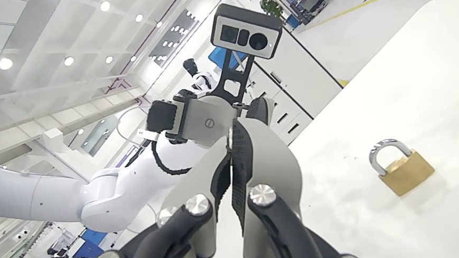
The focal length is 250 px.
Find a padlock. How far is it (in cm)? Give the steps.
Position in the image: (407, 172)
Edge pixels: (382, 180), (412, 150)
Apparent span = √((412 − 382)² + (180 − 150)²) = 42 px
True span ≈ 4.6 cm
Depth = focal length × true span / apparent span = 250 × 4.6 / 42 = 27.4 cm
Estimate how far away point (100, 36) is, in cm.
493.9
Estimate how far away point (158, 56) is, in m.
6.106
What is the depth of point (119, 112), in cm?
601.5
